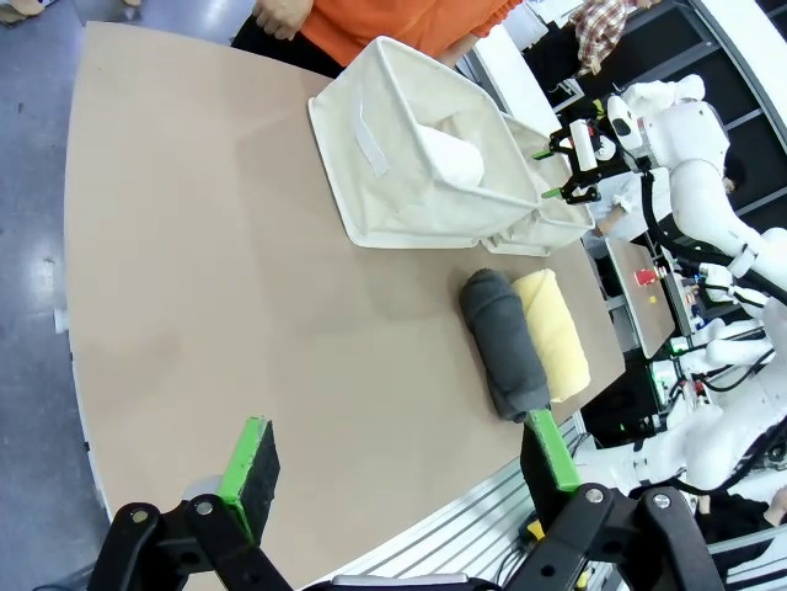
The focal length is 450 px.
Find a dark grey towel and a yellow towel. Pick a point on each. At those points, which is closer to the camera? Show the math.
Dark grey towel: pixel (493, 313), depth ~ 57.2 cm
Yellow towel: pixel (550, 323), depth ~ 69.2 cm
Comparison: 57.2 < 69.2
Answer: dark grey towel
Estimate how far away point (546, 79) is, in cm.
236.7
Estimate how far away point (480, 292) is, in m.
0.583
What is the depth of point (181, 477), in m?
0.286
